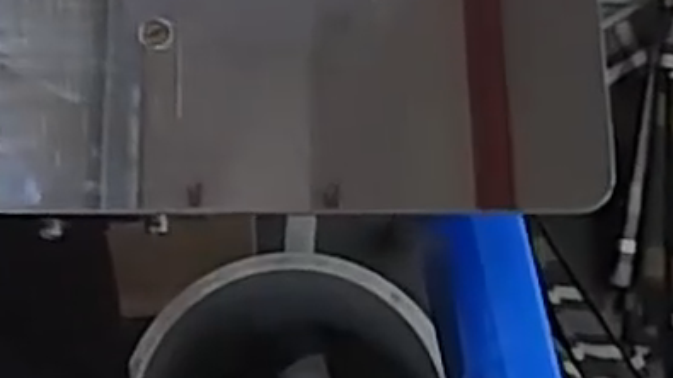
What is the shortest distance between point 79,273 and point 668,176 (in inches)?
10.49

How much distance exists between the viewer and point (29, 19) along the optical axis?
12.19 inches

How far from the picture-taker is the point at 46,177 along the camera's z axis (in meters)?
0.297

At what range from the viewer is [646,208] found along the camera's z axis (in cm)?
50.7

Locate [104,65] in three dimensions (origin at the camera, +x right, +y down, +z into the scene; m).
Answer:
(-0.063, -0.034, 0.306)

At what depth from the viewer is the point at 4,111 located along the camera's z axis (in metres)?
0.301

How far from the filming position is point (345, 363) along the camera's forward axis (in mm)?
1042

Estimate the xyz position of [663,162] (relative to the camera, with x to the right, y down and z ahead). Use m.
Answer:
(0.145, -0.012, 0.507)

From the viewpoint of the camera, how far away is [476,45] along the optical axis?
1.598 ft

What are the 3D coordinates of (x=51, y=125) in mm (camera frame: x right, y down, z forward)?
(-77, -17, 301)

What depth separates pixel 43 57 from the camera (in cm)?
30.6

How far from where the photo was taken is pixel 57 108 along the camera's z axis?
0.993ft

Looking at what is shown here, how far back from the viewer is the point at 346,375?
1.046 metres
